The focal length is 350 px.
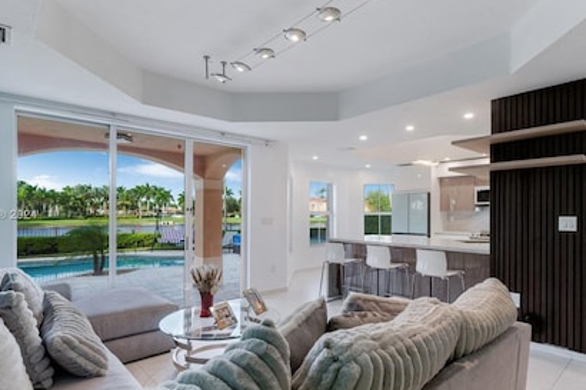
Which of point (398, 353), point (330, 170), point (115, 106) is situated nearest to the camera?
point (398, 353)

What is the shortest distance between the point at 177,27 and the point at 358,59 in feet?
5.44

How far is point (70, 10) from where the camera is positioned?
2.82 metres

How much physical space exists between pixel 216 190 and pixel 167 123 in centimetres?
125

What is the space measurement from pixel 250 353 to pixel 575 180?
345 centimetres

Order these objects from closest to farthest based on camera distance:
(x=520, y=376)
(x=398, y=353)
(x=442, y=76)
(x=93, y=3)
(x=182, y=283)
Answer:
(x=398, y=353) < (x=520, y=376) < (x=93, y=3) < (x=442, y=76) < (x=182, y=283)

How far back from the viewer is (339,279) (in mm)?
5539

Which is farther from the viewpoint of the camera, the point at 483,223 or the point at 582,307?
the point at 483,223

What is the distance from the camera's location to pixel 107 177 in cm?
445

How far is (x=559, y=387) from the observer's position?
250 centimetres

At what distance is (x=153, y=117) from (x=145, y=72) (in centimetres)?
67

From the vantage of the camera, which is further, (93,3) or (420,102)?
(420,102)

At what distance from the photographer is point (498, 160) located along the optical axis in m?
3.60

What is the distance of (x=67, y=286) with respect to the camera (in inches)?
137

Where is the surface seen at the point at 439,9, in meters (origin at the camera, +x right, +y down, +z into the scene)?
(1.11, -1.38, 2.67)

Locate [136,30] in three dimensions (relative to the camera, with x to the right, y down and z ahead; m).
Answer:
(-1.29, -1.36, 3.11)

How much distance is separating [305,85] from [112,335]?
324 centimetres

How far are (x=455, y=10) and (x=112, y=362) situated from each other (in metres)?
3.36

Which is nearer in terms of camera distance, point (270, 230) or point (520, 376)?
point (520, 376)

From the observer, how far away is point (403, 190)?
8.38m

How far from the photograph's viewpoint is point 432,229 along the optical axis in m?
7.73

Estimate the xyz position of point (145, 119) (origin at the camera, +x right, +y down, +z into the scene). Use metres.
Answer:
(-1.83, -0.92, 4.58)

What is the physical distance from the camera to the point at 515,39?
9.47ft
